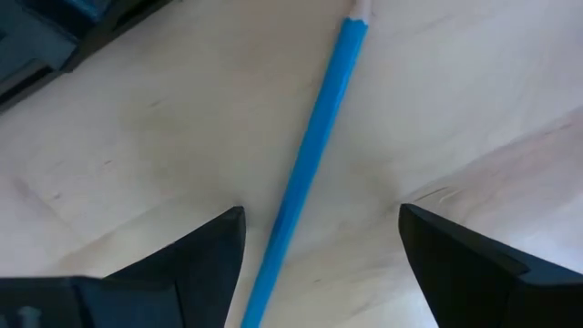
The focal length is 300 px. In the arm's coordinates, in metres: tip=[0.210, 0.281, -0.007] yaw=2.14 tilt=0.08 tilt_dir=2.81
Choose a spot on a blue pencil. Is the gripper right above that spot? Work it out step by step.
Blue pencil: at (313, 156)
Where the gripper would land: (321, 218)
Error right in the picture ≈ -0.004 m
Error up in the picture ≈ 0.025 m
Picture right, in the arm's axes = (cos(yaw), sin(yaw)) = (cos(2.14), sin(2.14)) = (-0.539, 0.842)
Picture up, in the arm's axes = (-sin(yaw), cos(yaw)) = (-0.842, -0.539)
Move = error right × picture right + error up × picture up = -0.004 × (-0.539, 0.842) + 0.025 × (-0.842, -0.539) = (-0.019, -0.017) m
New position = tip + move = (0.210, 0.281) + (-0.019, -0.017) = (0.191, 0.264) m
Length of the move = √((-0.019)² + (-0.017)²) = 0.025 m
Lined up (within 0.02 m)? 0.025 ≥ 0.02, so no
